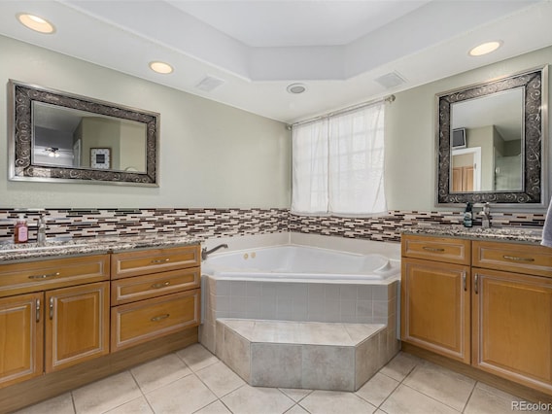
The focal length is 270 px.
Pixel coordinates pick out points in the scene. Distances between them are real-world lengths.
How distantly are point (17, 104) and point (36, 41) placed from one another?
0.47 metres

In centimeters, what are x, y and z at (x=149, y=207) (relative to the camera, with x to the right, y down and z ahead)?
(-115, 0, 241)

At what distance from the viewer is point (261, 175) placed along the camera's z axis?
3.39m

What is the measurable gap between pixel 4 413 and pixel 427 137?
3.53 metres

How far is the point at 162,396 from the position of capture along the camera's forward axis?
1600 millimetres

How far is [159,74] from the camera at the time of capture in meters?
2.33

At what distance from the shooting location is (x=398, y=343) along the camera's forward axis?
216 centimetres

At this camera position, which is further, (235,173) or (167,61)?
(235,173)

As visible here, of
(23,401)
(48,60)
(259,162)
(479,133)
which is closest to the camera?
(23,401)

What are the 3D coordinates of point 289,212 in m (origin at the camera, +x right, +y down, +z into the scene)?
(0.17, 0.07, 3.66)

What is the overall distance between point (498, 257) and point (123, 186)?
2.76 m

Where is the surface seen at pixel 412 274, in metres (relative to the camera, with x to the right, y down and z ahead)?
(1.01, 0.50, 2.08)

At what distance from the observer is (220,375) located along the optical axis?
71.0 inches

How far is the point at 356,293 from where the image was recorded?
6.58 ft

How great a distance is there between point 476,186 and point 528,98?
2.25 feet

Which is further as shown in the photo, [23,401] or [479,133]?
[479,133]

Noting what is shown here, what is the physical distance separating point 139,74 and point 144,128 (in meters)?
0.46

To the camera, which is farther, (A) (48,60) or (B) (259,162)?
(B) (259,162)

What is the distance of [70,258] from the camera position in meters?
1.55

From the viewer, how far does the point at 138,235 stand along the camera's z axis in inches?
91.2

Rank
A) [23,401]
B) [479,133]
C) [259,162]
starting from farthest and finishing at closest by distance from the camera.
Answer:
[259,162], [479,133], [23,401]

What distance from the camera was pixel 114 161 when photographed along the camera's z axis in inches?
87.7

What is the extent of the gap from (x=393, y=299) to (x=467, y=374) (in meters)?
0.62
